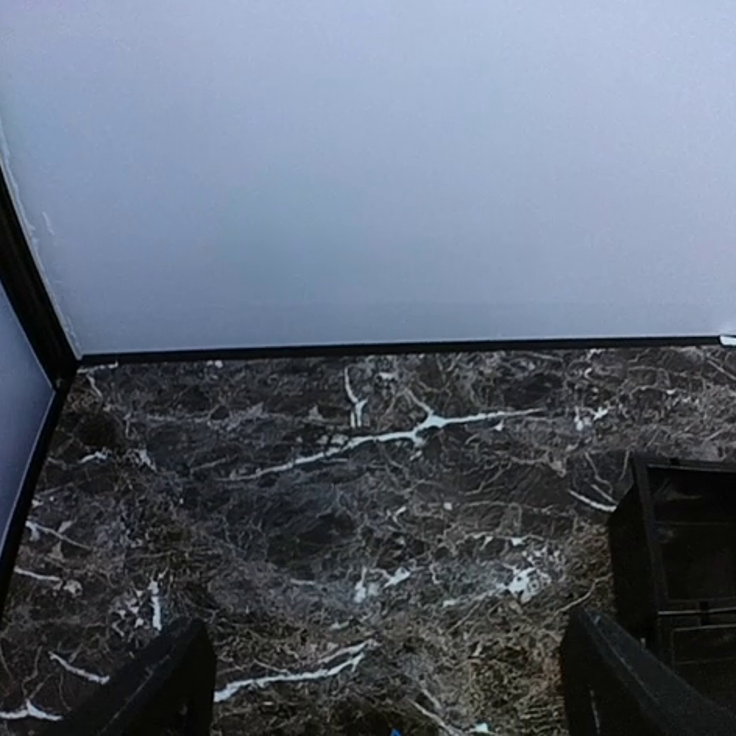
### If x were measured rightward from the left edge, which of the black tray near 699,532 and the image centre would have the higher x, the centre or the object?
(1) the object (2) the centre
(1) the object

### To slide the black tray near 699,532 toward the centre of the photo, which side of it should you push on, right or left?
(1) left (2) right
(2) right

